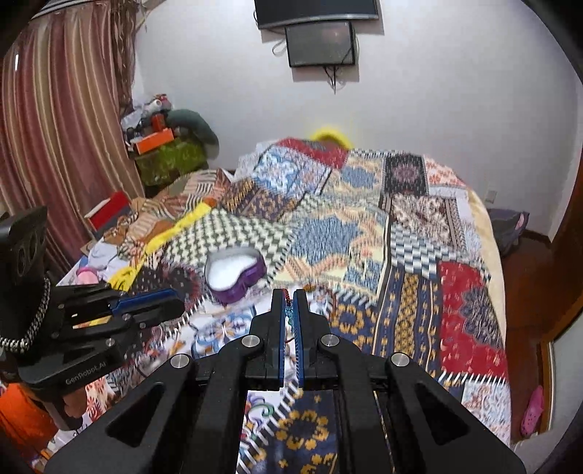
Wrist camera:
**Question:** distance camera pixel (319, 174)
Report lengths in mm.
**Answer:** 659 millimetres.

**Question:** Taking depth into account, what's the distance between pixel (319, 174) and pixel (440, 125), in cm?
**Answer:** They're about 101.3 centimetres apart.

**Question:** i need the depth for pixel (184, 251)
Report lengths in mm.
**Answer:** I'd estimate 428 millimetres.

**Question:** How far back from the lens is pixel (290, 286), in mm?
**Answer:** Roughly 301 millimetres from the viewpoint.

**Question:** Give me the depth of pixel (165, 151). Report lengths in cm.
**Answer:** The depth is 134.4 centimetres.

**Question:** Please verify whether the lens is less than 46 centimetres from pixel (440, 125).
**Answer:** no

